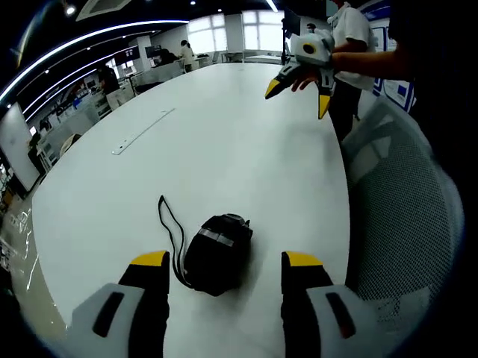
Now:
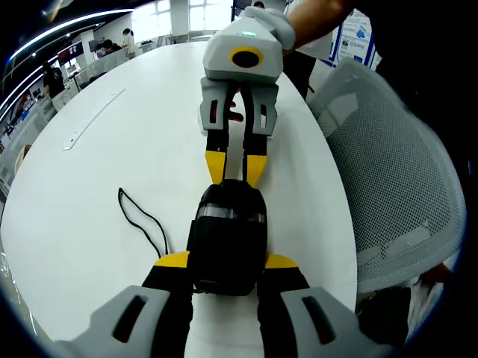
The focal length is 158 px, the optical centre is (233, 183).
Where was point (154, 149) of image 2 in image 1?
[193, 171]
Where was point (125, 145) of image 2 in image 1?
[171, 161]
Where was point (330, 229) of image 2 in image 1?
hidden
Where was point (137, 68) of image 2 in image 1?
[193, 85]
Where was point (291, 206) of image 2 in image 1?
[290, 243]
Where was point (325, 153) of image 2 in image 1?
[342, 199]
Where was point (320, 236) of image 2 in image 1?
hidden
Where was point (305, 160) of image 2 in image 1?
[319, 205]
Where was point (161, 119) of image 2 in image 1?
[205, 145]
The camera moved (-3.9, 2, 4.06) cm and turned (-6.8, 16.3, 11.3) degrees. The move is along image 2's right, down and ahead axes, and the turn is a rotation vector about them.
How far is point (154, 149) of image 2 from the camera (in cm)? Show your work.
In image 1: (193, 171)
Lens distortion: too large to triangulate
Depth by eye ≈ 22.3 cm
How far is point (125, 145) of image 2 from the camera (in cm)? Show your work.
In image 1: (171, 161)
Lens distortion: too large to triangulate
Depth by eye ≈ 22.7 cm
